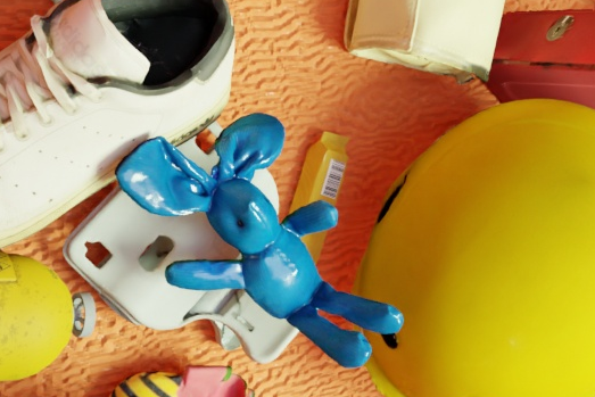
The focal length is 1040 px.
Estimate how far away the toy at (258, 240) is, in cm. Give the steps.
Edge pixels: (224, 129), (365, 363)
Actual span ≈ 15.6 cm
Apparent span = sqrt((365 - 224)^2 + (363 - 129)^2) = 273 px
Distance from the camera = focal length * actual span / apparent span = 1040 * 15.6 / 273 = 59.4 cm
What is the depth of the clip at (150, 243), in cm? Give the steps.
Edge pixels: (106, 196), (271, 362)
Actual span ≈ 14.4 cm
Apparent span = sqrt((271 - 106)^2 + (362 - 196)^2) = 234 px
Distance from the camera = focal length * actual span / apparent span = 1040 * 14.4 / 234 = 64.0 cm
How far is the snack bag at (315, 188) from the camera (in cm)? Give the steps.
Edge pixels: (345, 137), (312, 257)
Actual span ≈ 8.4 cm
Apparent span = sqrt((345 - 312)^2 + (257 - 137)^2) = 124 px
Distance from the camera = focal length * actual span / apparent span = 1040 * 8.4 / 124 = 70.5 cm
